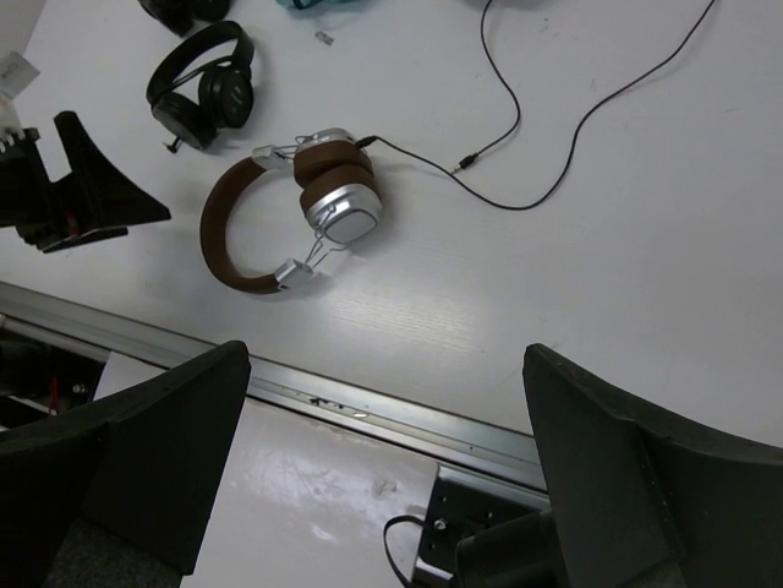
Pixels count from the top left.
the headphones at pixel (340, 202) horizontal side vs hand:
Left.
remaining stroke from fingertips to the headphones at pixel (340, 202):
10 inches.
